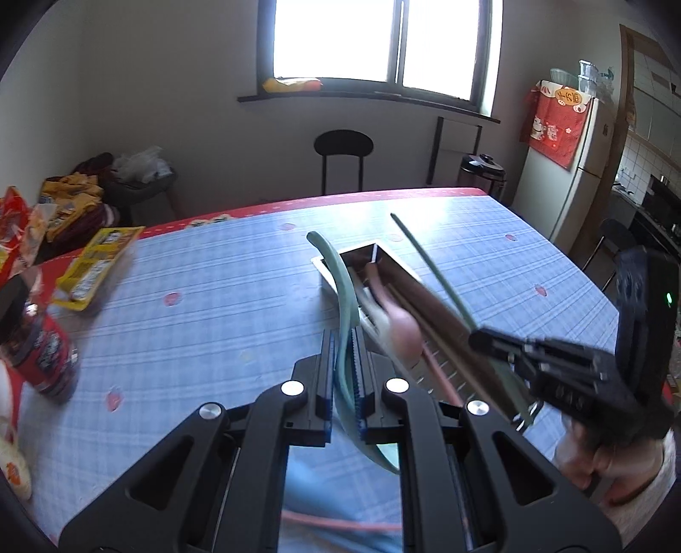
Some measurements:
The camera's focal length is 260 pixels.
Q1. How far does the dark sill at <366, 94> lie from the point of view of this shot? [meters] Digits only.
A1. 1.022

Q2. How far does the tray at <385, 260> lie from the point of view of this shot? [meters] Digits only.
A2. 0.336

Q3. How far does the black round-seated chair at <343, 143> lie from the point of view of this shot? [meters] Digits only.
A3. 0.987

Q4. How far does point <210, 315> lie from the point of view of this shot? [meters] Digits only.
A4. 0.286

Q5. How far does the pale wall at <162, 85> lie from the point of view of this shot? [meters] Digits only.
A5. 0.682

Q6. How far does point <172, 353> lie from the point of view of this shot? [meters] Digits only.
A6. 0.240

